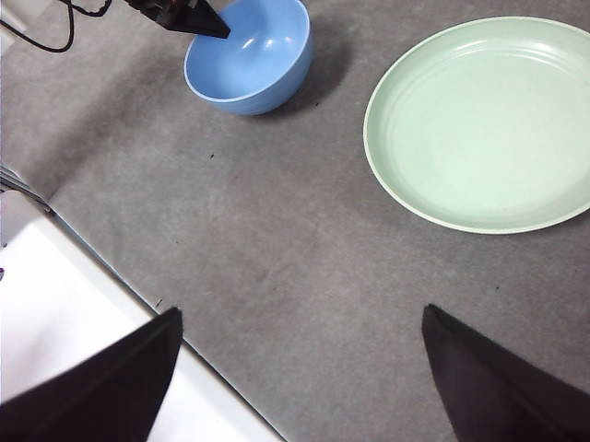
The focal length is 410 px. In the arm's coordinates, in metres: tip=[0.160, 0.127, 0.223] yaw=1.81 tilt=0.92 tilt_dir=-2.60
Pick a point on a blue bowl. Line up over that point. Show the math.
Blue bowl: pixel (247, 55)
Going straight down, the gripper lands at: (405, 390)
Gap right in the picture ≈ -0.133 m
Gap up in the picture ≈ 0.349 m
Picture right, in the arm's axes = (cos(yaw), sin(yaw)) = (cos(1.81), sin(1.81)) = (-0.237, 0.972)
Picture up, in the arm's axes = (-sin(yaw), cos(yaw)) = (-0.972, -0.237)
Move = gap right * picture right + gap up * picture up = -0.133 * (-0.237, 0.972) + 0.349 * (-0.972, -0.237) = (-0.308, -0.212) m
New position = tip + move = (0.160, 0.127) + (-0.308, -0.212) = (-0.148, -0.085) m
Distance to move = sqrt((-0.308)^2 + (-0.212)^2) = 0.374 m
Lined up before moving (within 0.02 m)? 0.374 >= 0.02, so no
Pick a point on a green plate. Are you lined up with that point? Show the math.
Green plate: pixel (479, 121)
Going straight down, the gripper lands at: (405, 390)
Gap right in the picture ≈ 0.085 m
Gap up in the picture ≈ 0.211 m
Picture right, in the arm's axes = (cos(yaw), sin(yaw)) = (cos(1.81), sin(1.81)) = (-0.237, 0.972)
Picture up, in the arm's axes = (-sin(yaw), cos(yaw)) = (-0.972, -0.237)
Move = gap right * picture right + gap up * picture up = 0.085 * (-0.237, 0.972) + 0.211 * (-0.972, -0.237) = (-0.225, 0.033) m
New position = tip + move = (0.160, 0.127) + (-0.225, 0.033) = (-0.065, 0.160) m
Distance to move = sqrt((-0.225)^2 + 0.033^2) = 0.227 m
Lined up (within 0.02 m)? 0.227 >= 0.02, so no
